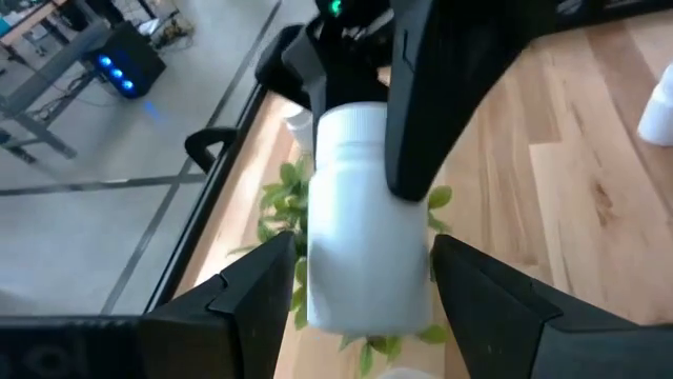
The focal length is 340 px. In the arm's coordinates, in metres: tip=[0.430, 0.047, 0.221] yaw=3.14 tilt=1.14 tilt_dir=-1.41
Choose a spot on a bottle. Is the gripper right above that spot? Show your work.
Bottle: pixel (366, 253)
Going straight down, the gripper lands at: (370, 251)
Gap right in the image ≈ 0.001 m
Gap up in the image ≈ -0.006 m
Image right, in the arm's axes = (cos(yaw), sin(yaw)) = (cos(3.14), sin(3.14)) = (-1.000, 0.002)
Image up, in the arm's axes = (-sin(yaw), cos(yaw)) = (-0.002, -1.000)
Move = gap right × image right + gap up × image up = 0.001 × (-1.000, 0.002) + (-0.006) × (-0.002, -1.000) = (-0.001, 0.006) m
Target = tip + move = (0.430, 0.047) + (-0.001, 0.006) = (0.429, 0.053) m
Distance to move = √((-0.001)² + 0.006²) = 0.006 m
Lined up (within 0.02 m)? 0.006 < 0.02, so yes
